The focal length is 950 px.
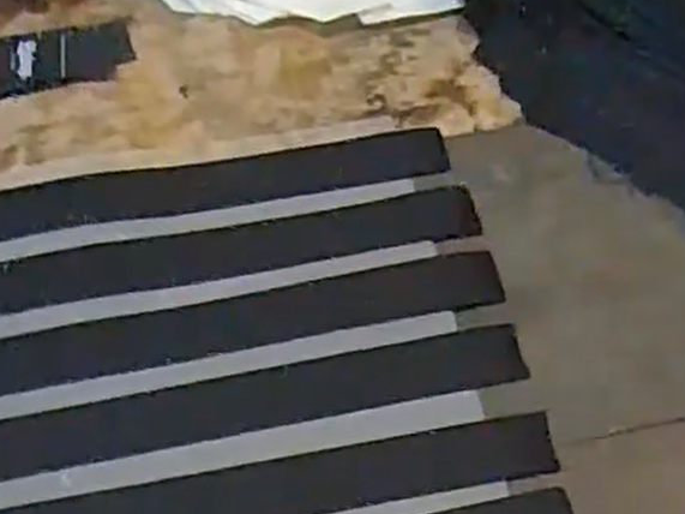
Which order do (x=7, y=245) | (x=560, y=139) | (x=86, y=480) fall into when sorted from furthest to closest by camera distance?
(x=560, y=139)
(x=7, y=245)
(x=86, y=480)

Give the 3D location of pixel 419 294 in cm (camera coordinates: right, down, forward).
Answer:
(3.2, 1.6, 40.1)

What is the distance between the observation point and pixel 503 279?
0.408 metres

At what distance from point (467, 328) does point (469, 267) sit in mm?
29

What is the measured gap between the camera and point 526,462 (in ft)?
1.206

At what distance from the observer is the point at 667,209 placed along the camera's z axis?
43.0 centimetres

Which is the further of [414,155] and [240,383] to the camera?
[414,155]

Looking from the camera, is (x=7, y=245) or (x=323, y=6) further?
(x=323, y=6)

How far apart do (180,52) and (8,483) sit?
8.72 inches

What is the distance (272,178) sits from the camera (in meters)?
0.427

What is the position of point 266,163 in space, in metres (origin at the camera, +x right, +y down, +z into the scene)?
(-0.035, -0.042, 0.433)

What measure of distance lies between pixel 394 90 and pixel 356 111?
0.075ft

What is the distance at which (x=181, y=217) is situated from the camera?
0.411 meters

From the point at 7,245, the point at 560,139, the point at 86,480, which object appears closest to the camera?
the point at 86,480

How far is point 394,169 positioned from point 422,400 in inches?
4.34

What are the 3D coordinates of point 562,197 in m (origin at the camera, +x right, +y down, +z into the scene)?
(0.098, -0.026, 0.430)

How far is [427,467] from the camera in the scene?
366 mm

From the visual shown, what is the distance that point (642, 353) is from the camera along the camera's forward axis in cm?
39.5

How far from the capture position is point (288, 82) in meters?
0.458

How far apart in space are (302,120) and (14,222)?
5.45 inches

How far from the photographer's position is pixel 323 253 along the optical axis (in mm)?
406

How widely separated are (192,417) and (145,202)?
0.103 meters
